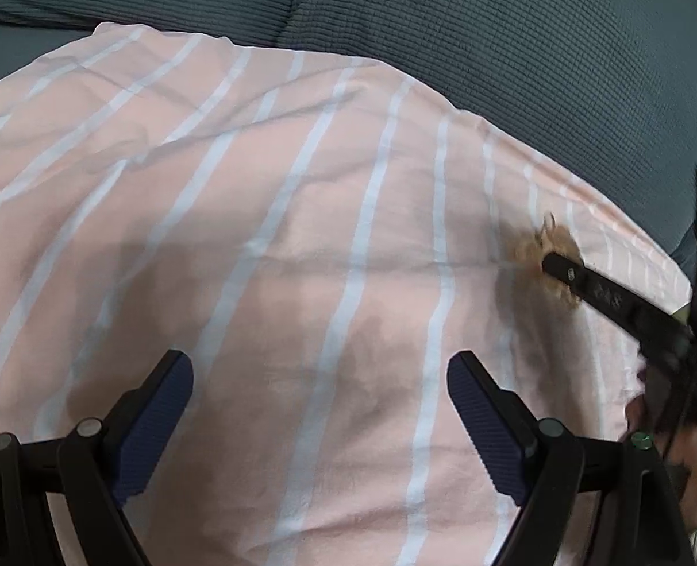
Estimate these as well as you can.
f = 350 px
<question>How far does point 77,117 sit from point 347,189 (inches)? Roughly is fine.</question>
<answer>7 inches</answer>
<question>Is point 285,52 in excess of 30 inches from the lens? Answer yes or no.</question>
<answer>No</answer>
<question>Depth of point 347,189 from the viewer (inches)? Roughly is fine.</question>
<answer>9 inches</answer>
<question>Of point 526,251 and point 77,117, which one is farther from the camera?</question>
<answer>Point 526,251</answer>
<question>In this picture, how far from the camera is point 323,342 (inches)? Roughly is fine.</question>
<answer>6 inches</answer>
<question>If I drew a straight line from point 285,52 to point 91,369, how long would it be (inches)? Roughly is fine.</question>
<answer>12 inches</answer>
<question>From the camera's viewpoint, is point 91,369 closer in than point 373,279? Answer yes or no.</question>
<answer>Yes</answer>
